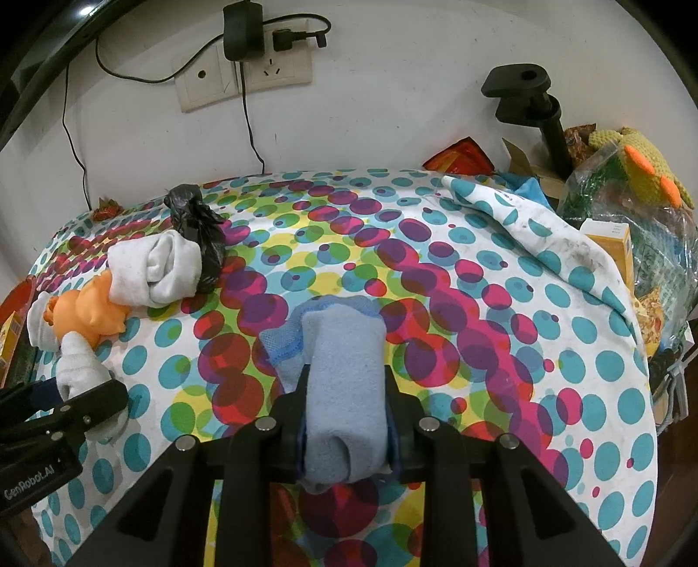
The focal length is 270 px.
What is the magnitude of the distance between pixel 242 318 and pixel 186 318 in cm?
4.4

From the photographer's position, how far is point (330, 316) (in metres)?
0.111

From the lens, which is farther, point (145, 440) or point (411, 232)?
point (411, 232)

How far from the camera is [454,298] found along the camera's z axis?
0.518ft

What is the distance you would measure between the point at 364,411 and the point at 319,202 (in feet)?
0.707

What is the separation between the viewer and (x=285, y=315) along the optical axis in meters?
0.155

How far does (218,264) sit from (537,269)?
0.829 feet

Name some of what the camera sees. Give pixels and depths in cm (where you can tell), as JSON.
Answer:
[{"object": "rolled light-blue sock", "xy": [345, 375], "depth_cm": 8.6}, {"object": "black clamp", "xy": [532, 100]}, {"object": "knitted toy", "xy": [641, 166]}, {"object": "wall socket", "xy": [258, 70]}]

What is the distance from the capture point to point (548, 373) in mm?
117

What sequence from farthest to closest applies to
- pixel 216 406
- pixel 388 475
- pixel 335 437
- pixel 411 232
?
pixel 411 232, pixel 216 406, pixel 388 475, pixel 335 437

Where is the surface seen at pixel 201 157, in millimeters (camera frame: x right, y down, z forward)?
(-195, -185, 278)

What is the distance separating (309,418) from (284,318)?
0.285 ft

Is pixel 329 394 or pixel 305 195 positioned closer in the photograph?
pixel 329 394

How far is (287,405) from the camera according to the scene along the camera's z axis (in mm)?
83

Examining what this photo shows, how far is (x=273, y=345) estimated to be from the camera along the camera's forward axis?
12.1 centimetres

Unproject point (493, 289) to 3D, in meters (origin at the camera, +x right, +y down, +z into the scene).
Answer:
(0.099, -0.004, 0.162)

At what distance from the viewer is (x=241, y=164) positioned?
0.967 ft

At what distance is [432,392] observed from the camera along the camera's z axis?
119 millimetres
